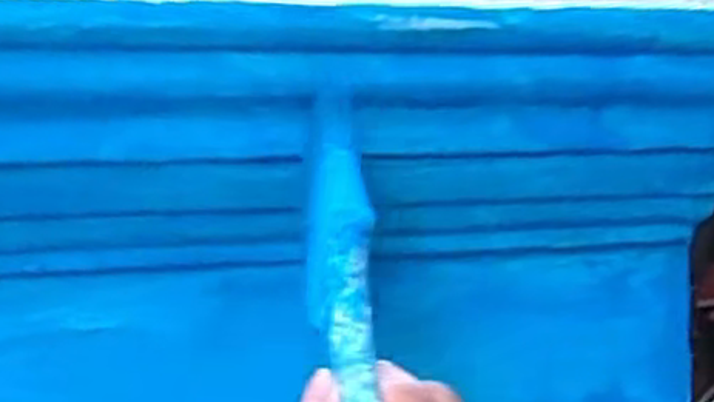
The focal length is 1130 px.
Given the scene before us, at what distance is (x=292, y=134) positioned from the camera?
48.9cm

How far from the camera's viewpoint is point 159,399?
518 mm

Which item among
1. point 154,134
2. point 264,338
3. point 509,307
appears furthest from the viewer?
point 509,307

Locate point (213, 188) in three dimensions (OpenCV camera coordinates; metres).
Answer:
(-0.064, -0.006, 0.504)

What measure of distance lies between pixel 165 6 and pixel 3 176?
0.100 meters

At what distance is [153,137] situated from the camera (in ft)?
1.568

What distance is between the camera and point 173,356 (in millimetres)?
519

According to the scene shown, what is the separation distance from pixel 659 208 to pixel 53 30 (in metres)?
0.325

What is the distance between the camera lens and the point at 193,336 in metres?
0.520

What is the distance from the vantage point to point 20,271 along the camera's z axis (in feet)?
1.622

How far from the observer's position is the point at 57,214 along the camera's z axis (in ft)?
1.609

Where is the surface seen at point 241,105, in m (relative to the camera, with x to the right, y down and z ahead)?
(-0.049, -0.041, 0.479)

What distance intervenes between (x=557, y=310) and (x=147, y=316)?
215 millimetres

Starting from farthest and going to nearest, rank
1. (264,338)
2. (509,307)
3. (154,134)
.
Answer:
1. (509,307)
2. (264,338)
3. (154,134)

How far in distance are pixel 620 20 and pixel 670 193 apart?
108 millimetres

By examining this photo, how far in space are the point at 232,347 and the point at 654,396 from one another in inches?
9.20

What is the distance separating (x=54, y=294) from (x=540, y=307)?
0.809ft

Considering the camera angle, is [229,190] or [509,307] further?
[509,307]

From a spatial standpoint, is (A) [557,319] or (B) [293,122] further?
(A) [557,319]

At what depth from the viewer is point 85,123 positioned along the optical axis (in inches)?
18.53

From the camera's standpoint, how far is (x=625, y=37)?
538 mm

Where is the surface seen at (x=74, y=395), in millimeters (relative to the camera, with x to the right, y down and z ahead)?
(-129, 89, 507)

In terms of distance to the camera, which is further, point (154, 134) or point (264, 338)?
point (264, 338)
